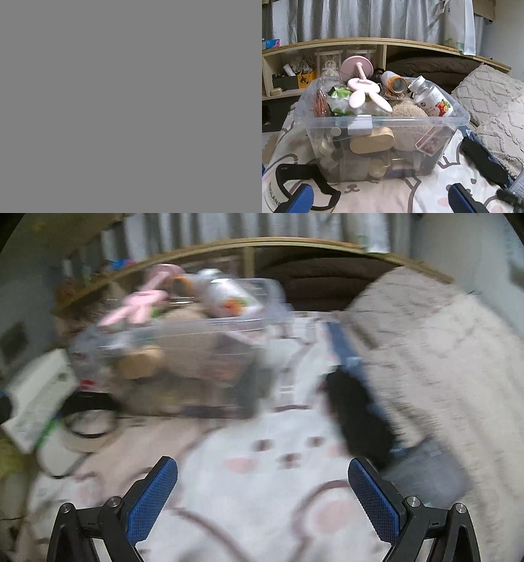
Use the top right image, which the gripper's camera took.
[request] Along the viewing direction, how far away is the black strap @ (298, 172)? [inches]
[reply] Close to 12.8 in.
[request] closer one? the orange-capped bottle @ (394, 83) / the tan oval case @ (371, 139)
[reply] I'd say the tan oval case.
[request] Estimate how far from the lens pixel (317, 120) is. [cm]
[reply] Looks like 25.2 cm.
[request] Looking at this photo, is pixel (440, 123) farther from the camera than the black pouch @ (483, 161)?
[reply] no
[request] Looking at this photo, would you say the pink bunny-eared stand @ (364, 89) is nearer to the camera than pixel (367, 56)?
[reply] yes
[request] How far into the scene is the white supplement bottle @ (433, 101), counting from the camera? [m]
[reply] The camera is 0.366 m from the white supplement bottle @ (433, 101).
